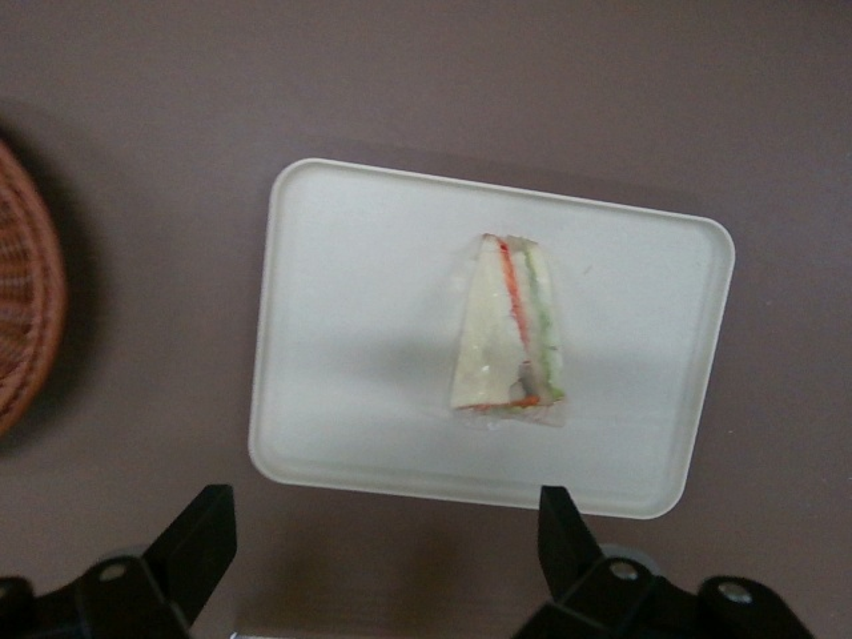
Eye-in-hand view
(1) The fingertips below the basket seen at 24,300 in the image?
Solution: yes
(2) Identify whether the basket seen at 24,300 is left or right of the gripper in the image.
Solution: left
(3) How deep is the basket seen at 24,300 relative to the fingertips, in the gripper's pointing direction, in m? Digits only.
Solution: 0.240
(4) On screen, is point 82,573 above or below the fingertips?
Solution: below
